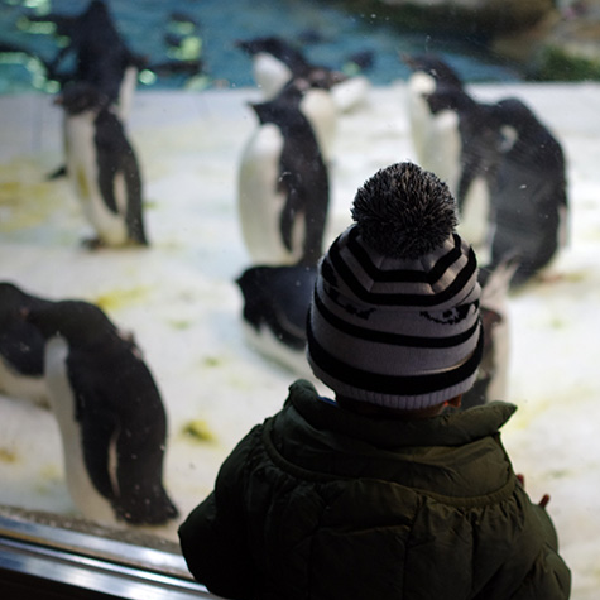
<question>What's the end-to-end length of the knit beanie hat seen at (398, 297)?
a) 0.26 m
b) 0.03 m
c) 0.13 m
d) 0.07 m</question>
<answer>a)</answer>
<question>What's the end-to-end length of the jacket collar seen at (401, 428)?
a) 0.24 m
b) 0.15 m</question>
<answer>a)</answer>
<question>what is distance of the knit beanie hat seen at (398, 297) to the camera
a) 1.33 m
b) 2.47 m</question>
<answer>a)</answer>
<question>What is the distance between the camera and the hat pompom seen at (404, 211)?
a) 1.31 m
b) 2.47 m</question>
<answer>a)</answer>
